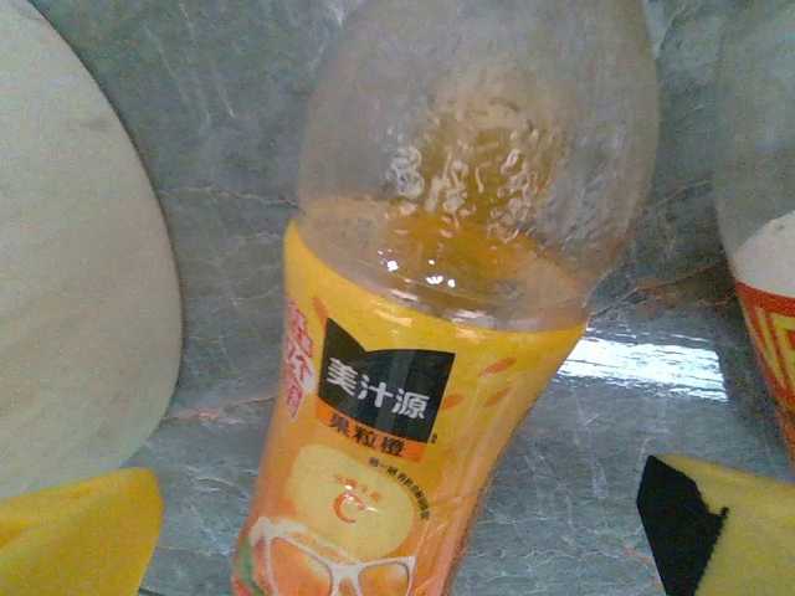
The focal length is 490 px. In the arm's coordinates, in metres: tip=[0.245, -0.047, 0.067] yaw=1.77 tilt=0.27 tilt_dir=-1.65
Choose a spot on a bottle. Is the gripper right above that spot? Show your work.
Bottle: at (417, 406)
Spot straight below the gripper: (397, 479)
Offset right in the picture ≈ 0.005 m
Offset up in the picture ≈ 0.018 m
Picture right, in the arm's axes = (cos(yaw), sin(yaw)) = (cos(1.77), sin(1.77)) = (-0.198, 0.980)
Picture up, in the arm's axes = (-sin(yaw), cos(yaw)) = (-0.980, -0.198)
Move = offset right × picture right + offset up × picture up = 0.005 × (-0.198, 0.980) + 0.018 × (-0.980, -0.198) = (-0.019, 0.001) m
New position = tip + move = (0.245, -0.047) + (-0.019, 0.001) = (0.226, -0.046) m
Length of the move = √((-0.019)² + 0.001²) = 0.019 m
Lined up (within 0.02 m)? 0.019 < 0.02, so yes
